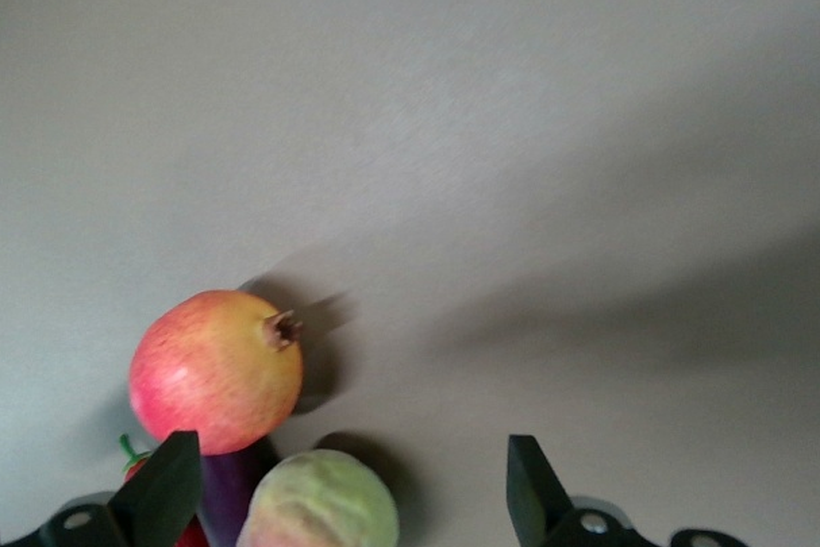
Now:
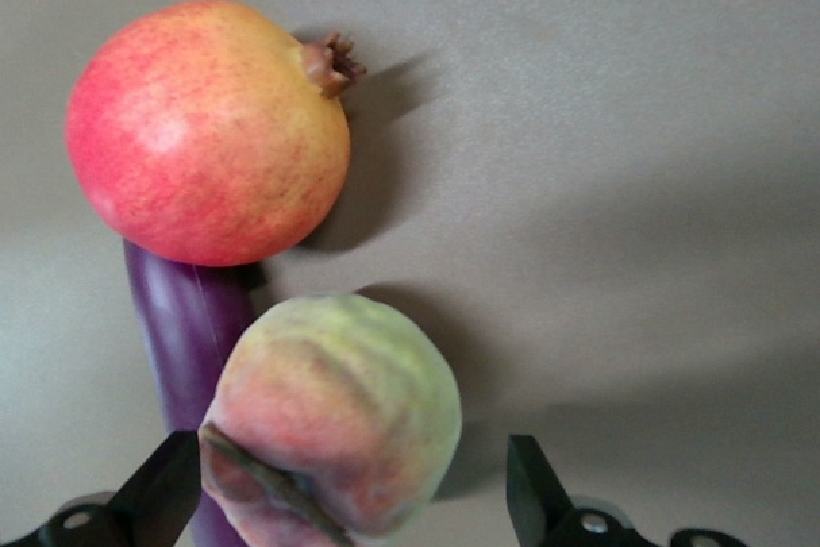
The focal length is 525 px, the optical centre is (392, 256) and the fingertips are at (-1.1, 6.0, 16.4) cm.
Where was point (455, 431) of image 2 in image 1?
[393, 540]
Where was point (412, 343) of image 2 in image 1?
[362, 491]
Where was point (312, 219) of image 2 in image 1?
[284, 417]
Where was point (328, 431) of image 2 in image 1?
out of view
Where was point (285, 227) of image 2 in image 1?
[267, 429]
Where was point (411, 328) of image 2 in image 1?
[360, 477]
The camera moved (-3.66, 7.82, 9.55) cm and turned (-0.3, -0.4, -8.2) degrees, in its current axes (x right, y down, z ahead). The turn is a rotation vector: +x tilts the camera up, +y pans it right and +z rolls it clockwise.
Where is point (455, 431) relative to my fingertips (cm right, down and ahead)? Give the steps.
Same point in image 1: (393, 540)
Lens distortion: small
With the camera's turn undone = (393, 540) rotated by (0.3, 0.4, 8.2) degrees = (356, 534)
Disparity in y = 534 − 431 = 103 px
Pixels from centre = 534 − 256 = 278 px
Depth = (focal length × move down − pixels from centre × move ahead) ÷ disparity = (525 × 7.82 − 278 × 9.55) ÷ 103 = (4105.5 − 2654.9) ÷ 103 = 1450.6 ÷ 103 = 14.1 cm
Right of the camera = (x − centre x) × depth ÷ focal length = (455 − 392) × 14.1 ÷ 525 = 1.7 cm
Down from the camera = (y − centre y) × depth ÷ focal length = (431 − 256) × 14.1 ÷ 525 = 4.7 cm
Offset = (right, down, depth) − fingertips = (1.7, 4.7, 14.1) − (-1.1, 6.0, 16.4) = (2.8, -1.3, -2.3) cm
If I closed now, would that point be between the fingertips? maybe
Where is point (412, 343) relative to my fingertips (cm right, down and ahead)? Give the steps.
Same point in image 1: (362, 491)
Lens distortion: small
With the camera's turn undone = (362, 491) rotated by (0.3, 0.4, 8.2) degrees = (333, 481)
Disparity in y = 481 − 343 = 138 px
Pixels from centre = 481 − 256 = 225 px
Depth = (focal length × move down − pixels from centre × move ahead) ÷ disparity = (525 × 7.82 − 225 × 9.55) ÷ 138 = (4105.5 − 2148.75) ÷ 138 = 1956.75 ÷ 138 = 14.2 cm
Right of the camera = (x − centre x) × depth ÷ focal length = (412 − 392) × 14.2 ÷ 525 = 0.5 cm
Down from the camera = (y − centre y) × depth ÷ focal length = (343 − 256) × 14.2 ÷ 525 = 2.4 cm
Offset = (right, down, depth) − fingertips = (0.5, 2.4, 14.2) − (-1.1, 6.0, 16.4) = (1.6, -3.6, -2.2) cm
If I closed now, would that point be between the fingertips? no
